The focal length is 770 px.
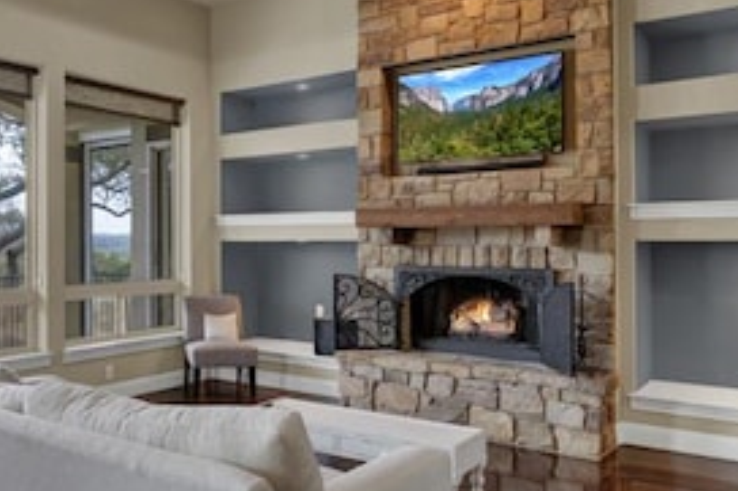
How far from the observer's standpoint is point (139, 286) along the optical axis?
6.30 meters

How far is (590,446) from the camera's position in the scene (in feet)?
16.1

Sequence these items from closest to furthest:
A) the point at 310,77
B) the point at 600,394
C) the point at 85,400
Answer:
the point at 85,400 < the point at 600,394 < the point at 310,77

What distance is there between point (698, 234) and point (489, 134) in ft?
4.58

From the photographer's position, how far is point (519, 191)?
5338 millimetres

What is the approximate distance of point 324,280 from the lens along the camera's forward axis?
7.10m

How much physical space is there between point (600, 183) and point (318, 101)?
2.94 m

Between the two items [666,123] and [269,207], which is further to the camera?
[269,207]

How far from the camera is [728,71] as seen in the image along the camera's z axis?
5390 millimetres

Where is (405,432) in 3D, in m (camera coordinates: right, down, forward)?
(0.15, 0.89, 3.76)

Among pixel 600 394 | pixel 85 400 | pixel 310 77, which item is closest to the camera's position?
pixel 85 400

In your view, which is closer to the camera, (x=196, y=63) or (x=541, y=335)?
(x=541, y=335)

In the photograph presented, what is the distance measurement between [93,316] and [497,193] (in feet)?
10.7

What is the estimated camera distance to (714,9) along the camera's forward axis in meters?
4.94

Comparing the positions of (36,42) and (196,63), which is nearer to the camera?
(36,42)

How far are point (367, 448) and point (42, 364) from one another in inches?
113

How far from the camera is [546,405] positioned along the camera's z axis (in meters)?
5.06

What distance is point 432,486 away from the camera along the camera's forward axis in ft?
8.12

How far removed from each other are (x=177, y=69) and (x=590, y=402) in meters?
4.20

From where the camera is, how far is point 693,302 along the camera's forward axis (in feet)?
18.1

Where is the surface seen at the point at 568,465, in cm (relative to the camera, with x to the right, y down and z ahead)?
(112, 128, 480)

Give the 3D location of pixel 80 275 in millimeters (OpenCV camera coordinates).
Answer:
(-2297, 235, 5763)

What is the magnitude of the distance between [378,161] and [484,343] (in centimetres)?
153
